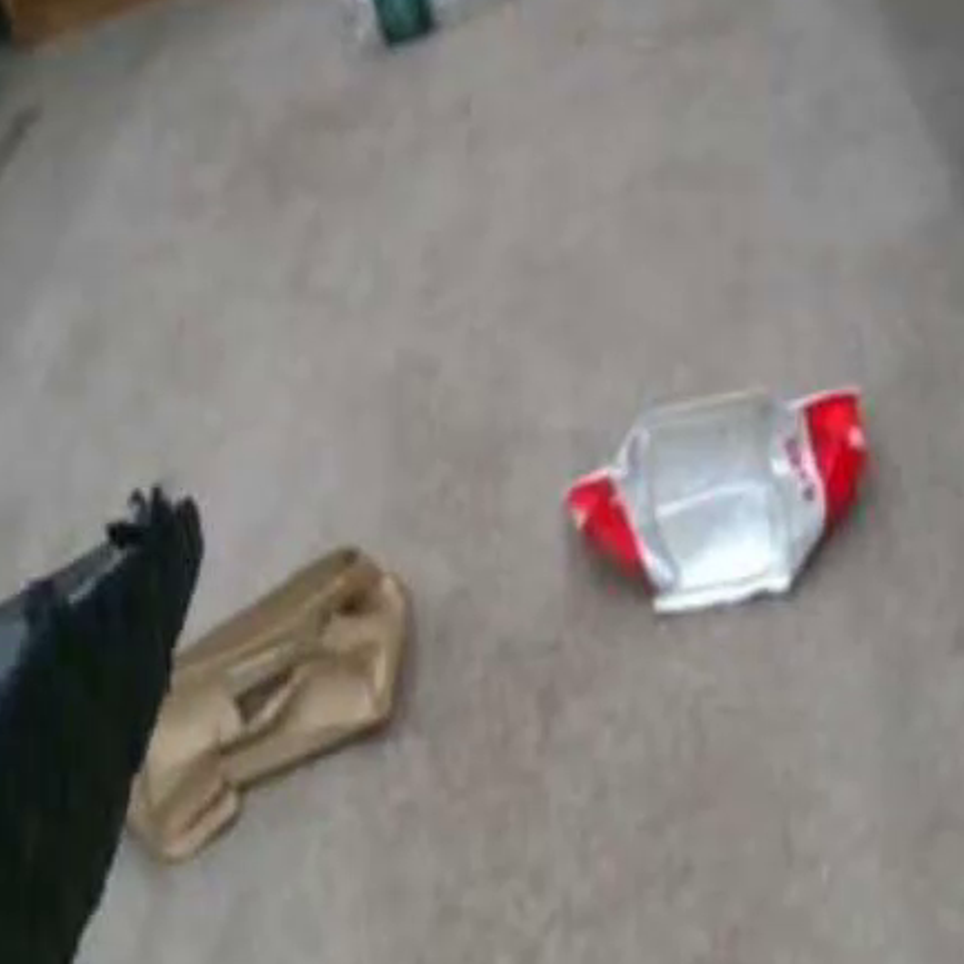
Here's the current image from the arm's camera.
distance camera the red-and-white wrapper
Answer in metres. Format: JSON -> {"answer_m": 0.544}
Check the length of the red-and-white wrapper. Answer in metres. Format: JSON -> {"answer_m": 0.146}
